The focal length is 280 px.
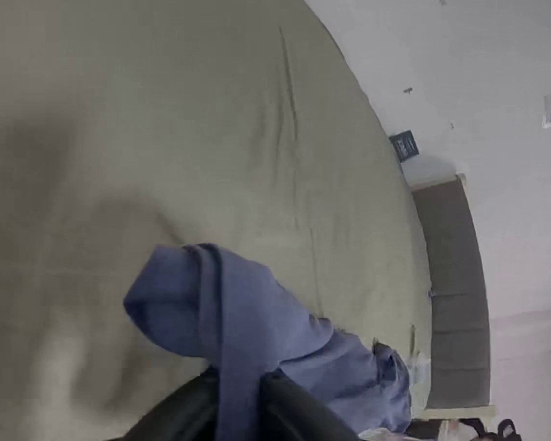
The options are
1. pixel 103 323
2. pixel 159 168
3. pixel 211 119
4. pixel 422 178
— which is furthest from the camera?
pixel 422 178

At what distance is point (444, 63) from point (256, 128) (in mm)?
1119

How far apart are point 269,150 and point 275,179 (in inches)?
1.28

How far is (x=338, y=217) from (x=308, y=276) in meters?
0.140

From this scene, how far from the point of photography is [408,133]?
4.130 feet

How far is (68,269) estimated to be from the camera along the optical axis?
0.116 meters

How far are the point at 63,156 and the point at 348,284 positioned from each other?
38.1 centimetres

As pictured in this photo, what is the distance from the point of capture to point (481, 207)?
5.195ft

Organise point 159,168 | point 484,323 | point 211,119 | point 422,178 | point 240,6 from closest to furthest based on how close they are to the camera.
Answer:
1. point 159,168
2. point 211,119
3. point 240,6
4. point 484,323
5. point 422,178

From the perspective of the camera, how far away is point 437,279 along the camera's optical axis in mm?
1120

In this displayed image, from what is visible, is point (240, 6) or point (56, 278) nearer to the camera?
point (56, 278)

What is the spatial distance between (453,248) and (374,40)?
97.6cm

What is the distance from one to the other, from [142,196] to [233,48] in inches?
9.00

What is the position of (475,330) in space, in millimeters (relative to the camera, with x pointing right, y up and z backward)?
(852, -430, -901)

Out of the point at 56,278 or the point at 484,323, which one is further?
the point at 484,323

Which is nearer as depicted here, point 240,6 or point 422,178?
point 240,6

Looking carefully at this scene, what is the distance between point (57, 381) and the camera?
0.093m

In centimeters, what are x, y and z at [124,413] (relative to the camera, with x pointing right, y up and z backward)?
(-8.6, -11.1, -11.6)

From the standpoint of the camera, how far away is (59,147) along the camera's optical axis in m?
0.124

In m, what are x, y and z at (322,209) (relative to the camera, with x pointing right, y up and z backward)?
(0.065, 0.015, -0.375)

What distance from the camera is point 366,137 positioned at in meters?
0.764

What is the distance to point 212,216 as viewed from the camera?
0.689 ft

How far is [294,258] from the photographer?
29.2 centimetres
